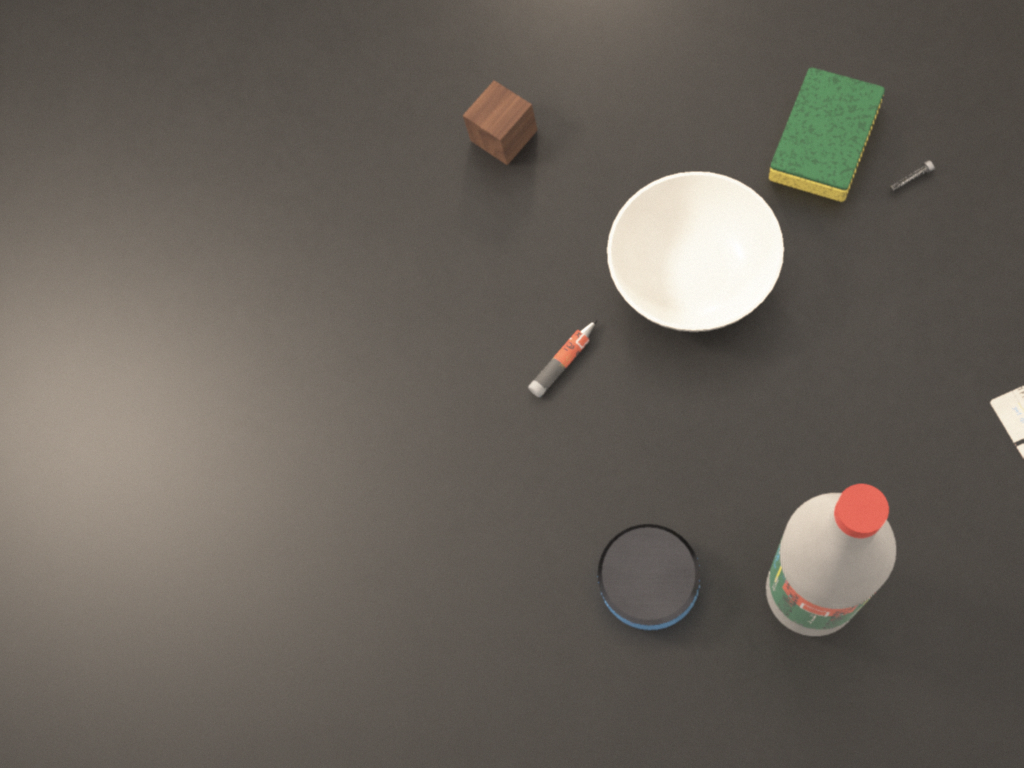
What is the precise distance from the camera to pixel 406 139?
1200 millimetres

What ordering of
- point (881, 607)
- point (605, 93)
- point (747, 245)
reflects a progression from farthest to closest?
point (605, 93) → point (747, 245) → point (881, 607)

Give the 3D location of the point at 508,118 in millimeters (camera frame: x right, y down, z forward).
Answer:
(-3, -253, 1137)

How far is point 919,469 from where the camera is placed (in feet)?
3.359

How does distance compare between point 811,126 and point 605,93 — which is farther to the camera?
point 605,93

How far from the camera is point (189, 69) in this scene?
49.79 inches

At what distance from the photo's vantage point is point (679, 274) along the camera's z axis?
110.8 centimetres

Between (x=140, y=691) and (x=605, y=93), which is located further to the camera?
(x=605, y=93)

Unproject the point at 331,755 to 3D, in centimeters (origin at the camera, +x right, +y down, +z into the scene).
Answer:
(-15.3, 31.5, 101.1)

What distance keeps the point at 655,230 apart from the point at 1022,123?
358mm

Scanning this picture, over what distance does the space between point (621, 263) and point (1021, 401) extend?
0.367 m

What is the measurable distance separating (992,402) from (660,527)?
12.24 inches

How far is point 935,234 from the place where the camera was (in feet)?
3.582

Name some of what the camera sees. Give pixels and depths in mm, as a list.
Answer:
- bottle [831, 560]: 787 mm
- can [649, 576]: 990 mm

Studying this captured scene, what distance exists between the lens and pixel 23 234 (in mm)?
1225

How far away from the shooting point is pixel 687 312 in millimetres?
1093

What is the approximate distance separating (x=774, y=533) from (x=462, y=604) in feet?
0.905

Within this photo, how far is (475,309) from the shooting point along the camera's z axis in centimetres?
112.9
